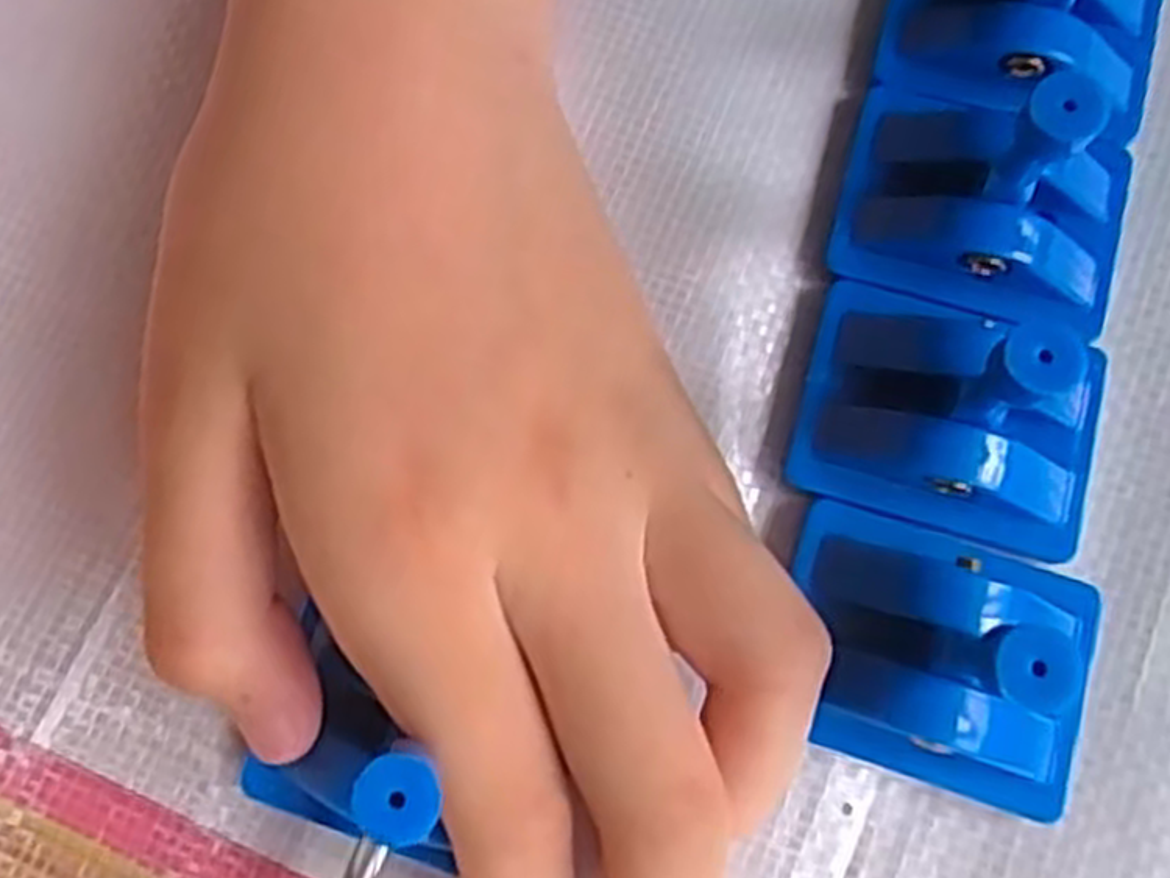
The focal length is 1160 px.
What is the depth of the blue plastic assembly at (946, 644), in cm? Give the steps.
Opposite edges: (793, 574), (1089, 675)
Real size ≈ 4.4 cm
Size in pixels = √((1089 - 793)² + (675 - 574)²) = 313 px
Distance from the camera = focal length · real size / size in pixels = 1160 · 4.4 / 313 = 16.3 cm
